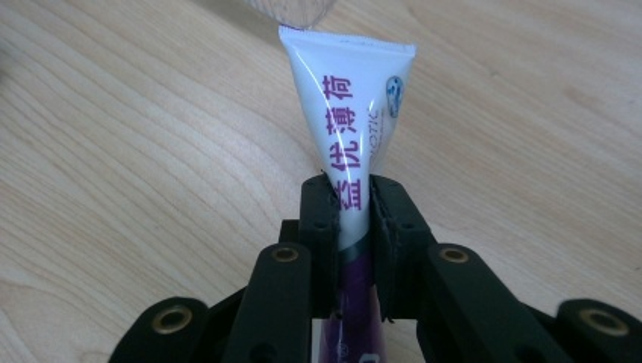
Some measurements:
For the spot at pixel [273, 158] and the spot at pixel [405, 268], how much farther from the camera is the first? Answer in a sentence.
It's 8.4 centimeters deeper.
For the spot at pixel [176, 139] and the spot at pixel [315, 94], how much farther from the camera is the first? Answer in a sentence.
It's 8.0 centimeters deeper.
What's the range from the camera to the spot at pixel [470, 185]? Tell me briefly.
Maybe 15.2 centimeters.
